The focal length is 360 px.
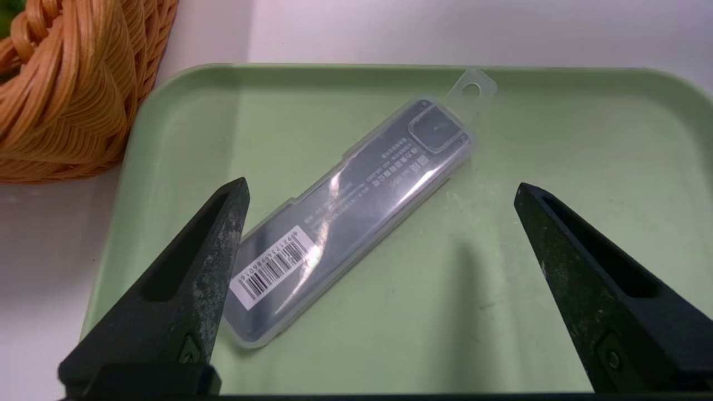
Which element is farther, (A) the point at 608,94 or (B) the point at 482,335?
(A) the point at 608,94

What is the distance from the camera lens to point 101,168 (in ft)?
0.533

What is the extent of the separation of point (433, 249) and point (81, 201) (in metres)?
0.159

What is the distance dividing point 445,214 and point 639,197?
0.291ft

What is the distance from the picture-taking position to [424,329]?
142mm

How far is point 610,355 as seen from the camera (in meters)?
0.077

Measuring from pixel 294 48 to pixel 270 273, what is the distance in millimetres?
123

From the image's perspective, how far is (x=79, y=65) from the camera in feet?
0.282

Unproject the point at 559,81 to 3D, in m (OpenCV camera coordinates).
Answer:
(0.100, -0.060, 0.175)

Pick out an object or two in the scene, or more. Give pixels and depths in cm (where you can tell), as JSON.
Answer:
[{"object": "clear plastic case", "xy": [356, 206]}, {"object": "green tray", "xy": [501, 312], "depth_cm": 14.4}, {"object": "orange basket", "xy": [67, 111]}]

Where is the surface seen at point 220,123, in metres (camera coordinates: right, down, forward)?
(-0.065, -0.038, 0.173)

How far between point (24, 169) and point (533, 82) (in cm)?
22.2

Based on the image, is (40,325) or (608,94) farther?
(608,94)

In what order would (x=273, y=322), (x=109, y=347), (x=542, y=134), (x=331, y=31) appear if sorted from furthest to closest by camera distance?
(x=331, y=31), (x=542, y=134), (x=273, y=322), (x=109, y=347)

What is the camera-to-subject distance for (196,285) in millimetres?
80

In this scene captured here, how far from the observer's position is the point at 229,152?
0.168m

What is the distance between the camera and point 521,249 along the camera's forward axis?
0.499 feet

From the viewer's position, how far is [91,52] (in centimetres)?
8.7
